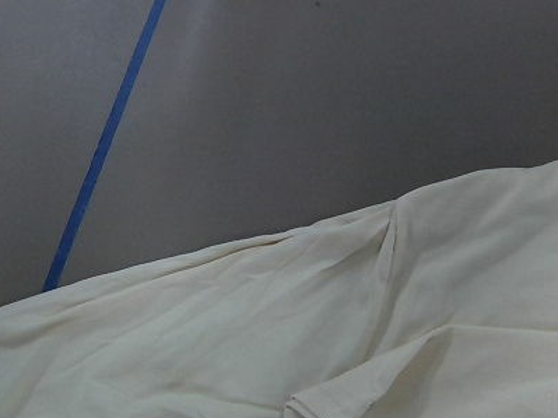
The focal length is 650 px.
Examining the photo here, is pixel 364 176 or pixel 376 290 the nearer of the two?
pixel 376 290

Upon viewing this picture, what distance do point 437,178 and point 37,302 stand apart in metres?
0.26

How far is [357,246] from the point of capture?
1.184 feet

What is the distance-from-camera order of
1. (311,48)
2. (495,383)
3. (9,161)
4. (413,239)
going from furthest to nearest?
(9,161) > (311,48) > (413,239) > (495,383)

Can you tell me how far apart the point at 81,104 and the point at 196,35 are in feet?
0.31

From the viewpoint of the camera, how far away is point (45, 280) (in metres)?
0.42

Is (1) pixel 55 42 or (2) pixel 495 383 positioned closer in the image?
(2) pixel 495 383

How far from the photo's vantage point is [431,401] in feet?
1.08

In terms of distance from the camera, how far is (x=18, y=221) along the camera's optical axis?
444 mm

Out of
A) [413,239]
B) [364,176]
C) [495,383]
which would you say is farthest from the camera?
[364,176]

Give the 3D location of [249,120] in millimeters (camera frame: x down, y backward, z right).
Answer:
(-56, -411, -19)

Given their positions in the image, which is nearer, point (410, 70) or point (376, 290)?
point (376, 290)

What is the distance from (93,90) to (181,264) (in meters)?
0.15

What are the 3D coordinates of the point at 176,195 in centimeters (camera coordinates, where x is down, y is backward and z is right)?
(-0.9, -41.1, -6.5)

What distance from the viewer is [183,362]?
1.229 ft

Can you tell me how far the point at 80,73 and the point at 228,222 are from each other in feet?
0.56

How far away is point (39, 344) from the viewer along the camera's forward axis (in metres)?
0.41

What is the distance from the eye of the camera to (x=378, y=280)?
35.3 cm

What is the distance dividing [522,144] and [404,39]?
9.7cm

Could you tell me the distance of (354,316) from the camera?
13.87 inches

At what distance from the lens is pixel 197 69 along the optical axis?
0.43 meters

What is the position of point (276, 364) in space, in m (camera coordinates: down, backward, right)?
(0.086, -0.359, -0.002)

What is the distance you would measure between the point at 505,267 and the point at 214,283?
0.533 feet
